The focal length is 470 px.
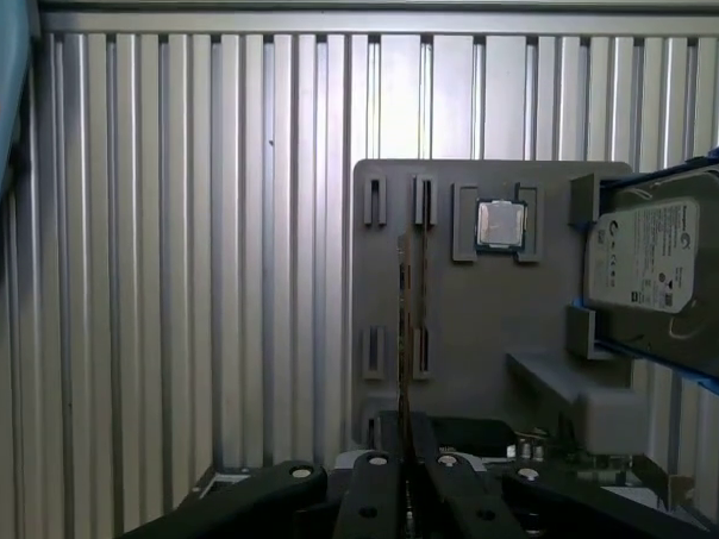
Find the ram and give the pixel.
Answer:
[404,324]

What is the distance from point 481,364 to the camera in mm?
350

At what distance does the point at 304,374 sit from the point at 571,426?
19.8cm

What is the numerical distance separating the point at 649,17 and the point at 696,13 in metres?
0.04

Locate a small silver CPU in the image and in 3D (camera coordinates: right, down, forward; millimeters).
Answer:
(501,223), at (101, -33, 334)

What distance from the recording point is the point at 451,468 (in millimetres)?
112

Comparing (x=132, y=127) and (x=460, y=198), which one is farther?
(x=132, y=127)

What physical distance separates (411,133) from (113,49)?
0.24 metres

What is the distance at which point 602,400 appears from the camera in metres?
0.21

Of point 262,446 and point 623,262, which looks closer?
point 623,262

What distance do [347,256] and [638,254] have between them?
19.4cm

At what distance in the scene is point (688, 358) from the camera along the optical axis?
0.23 m

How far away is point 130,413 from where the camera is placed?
0.37 metres

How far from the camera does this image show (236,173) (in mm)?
359

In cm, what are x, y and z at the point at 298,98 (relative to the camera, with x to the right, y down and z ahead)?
(-4.6, -12.9, 35.6)

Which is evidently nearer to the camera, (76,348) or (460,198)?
(460,198)

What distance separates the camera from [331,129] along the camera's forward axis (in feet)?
1.17

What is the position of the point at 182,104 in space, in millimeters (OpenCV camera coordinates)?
(-133, -125, 359)

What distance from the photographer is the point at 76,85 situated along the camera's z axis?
361 mm
